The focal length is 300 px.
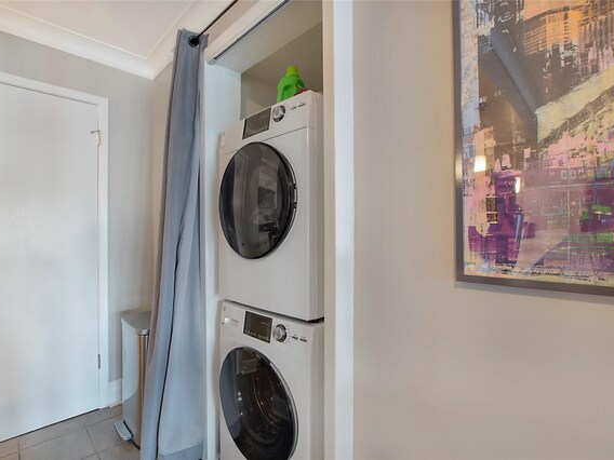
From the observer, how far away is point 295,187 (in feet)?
3.79

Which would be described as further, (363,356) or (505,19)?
(363,356)

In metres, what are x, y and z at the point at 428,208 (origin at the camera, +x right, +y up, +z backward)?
(0.37, 0.06, -0.94)

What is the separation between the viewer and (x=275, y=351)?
3.96 ft

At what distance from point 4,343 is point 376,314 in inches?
87.5

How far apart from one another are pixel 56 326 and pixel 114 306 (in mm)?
343

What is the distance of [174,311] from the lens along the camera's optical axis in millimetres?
1520

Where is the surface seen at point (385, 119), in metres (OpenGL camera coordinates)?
(0.26, 0.37, -1.03)

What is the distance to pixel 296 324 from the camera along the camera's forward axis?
1166 mm

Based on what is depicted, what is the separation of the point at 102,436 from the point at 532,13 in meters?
2.79

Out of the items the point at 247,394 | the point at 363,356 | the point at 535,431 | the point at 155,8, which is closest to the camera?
the point at 535,431

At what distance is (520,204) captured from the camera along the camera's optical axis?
787 millimetres

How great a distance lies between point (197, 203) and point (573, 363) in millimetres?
1530

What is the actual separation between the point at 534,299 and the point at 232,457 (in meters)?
1.43

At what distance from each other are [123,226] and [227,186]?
128cm

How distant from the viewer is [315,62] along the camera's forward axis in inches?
73.3

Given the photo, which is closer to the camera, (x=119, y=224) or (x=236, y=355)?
(x=236, y=355)

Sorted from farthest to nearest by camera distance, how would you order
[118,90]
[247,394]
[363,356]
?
[118,90] > [247,394] > [363,356]

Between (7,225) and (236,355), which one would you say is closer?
(236,355)

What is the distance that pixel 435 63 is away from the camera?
919mm

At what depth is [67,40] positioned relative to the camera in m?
1.93

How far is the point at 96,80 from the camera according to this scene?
2087 millimetres

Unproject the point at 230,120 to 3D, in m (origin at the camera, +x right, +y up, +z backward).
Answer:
(-0.43, 0.61, -1.68)
